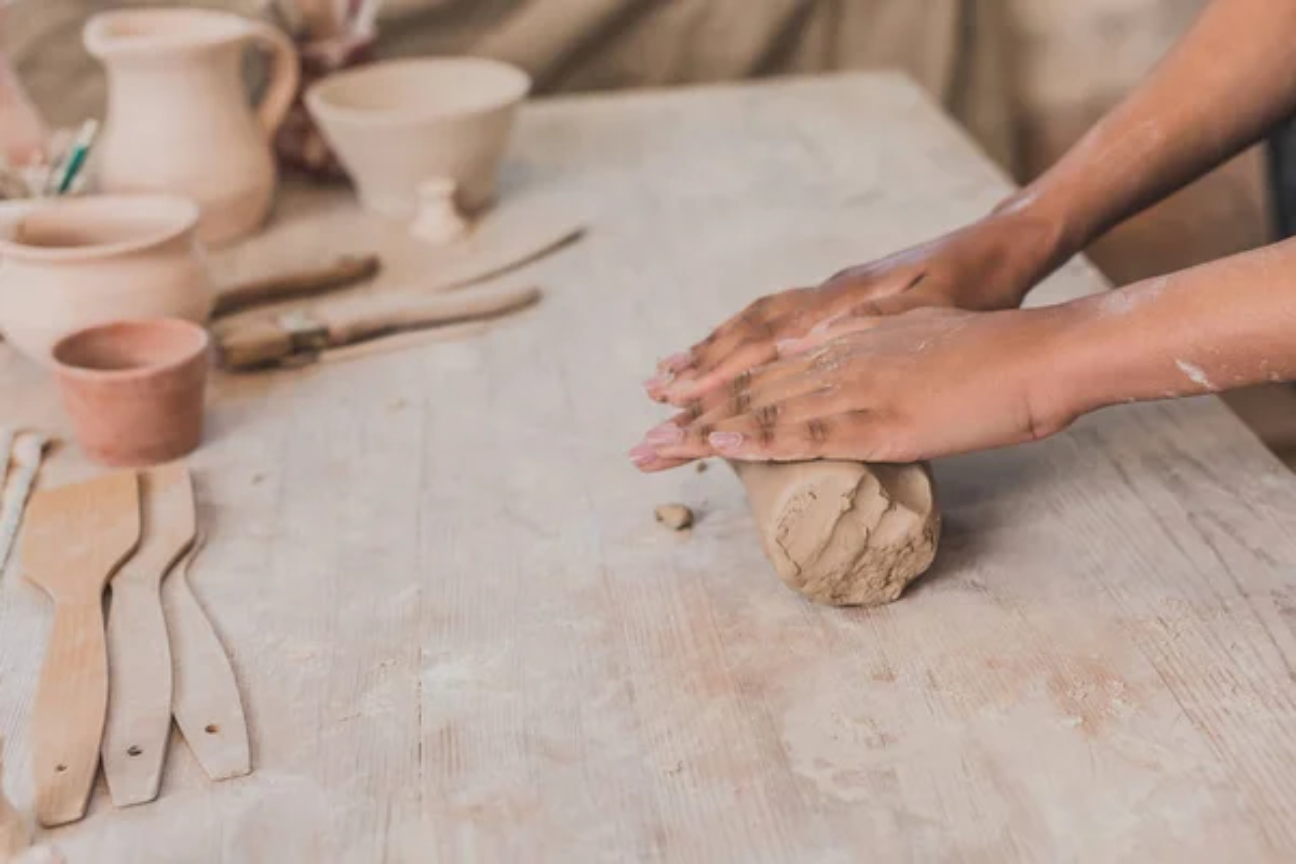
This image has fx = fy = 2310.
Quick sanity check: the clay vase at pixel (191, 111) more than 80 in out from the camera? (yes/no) no
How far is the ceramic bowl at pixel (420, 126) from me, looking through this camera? 52.1 in
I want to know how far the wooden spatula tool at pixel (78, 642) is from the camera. 38.6 in
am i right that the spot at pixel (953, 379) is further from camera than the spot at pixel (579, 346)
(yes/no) no
